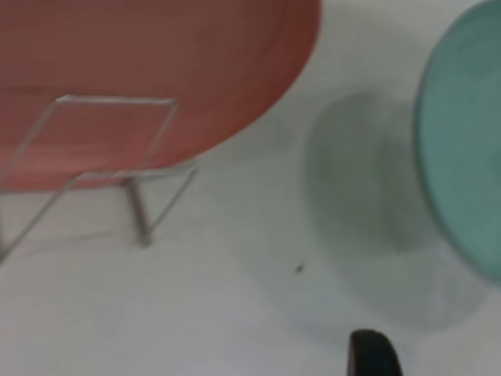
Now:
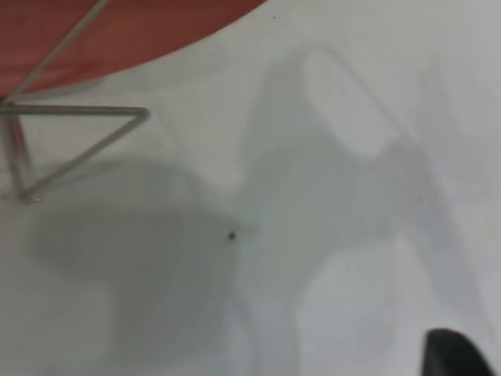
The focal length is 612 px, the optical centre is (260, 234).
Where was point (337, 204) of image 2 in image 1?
[375, 274]
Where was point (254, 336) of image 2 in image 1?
[312, 364]
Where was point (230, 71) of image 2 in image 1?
[288, 190]
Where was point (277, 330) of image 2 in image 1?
[330, 361]
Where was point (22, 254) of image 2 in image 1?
[160, 303]
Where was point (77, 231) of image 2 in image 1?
[191, 290]
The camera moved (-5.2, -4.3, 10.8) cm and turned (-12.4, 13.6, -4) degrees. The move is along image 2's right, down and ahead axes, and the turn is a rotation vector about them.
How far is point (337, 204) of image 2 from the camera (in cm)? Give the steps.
Match in image 1: (375, 274)
Lens distortion: small
Without the rotation = (375, 274) rotated by (12.4, -13.6, 4) degrees = (230, 144)
Parallax in x = 230 − 337 = -107 px
Pixels from centre = 230 − 260 = -30 px
Depth = (focal length × move right − pixels from centre × move ahead) ÷ parallax = (612 × (-5.2) − (-30) × 10.8) ÷ (-107) = (-3182.4 − (-324)) ÷ (-107) = -2858.4 ÷ (-107) = 26.7 cm
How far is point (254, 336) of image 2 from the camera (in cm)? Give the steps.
Match in image 1: (312, 364)
Lens distortion: small
Without the rotation = (312, 364) rotated by (12.4, -13.6, 4) degrees = (161, 228)
Parallax in y = 228 − 336 = -108 px
Pixels from centre = 228 − 234 = -6 px
Depth = (focal length × move down − pixels from centre × move ahead) ÷ parallax = (612 × (-4.3) − (-6) × 10.8) ÷ (-108) = (-2631.6 − (-64.8)) ÷ (-108) = -2566.8 ÷ (-108) = 23.8 cm
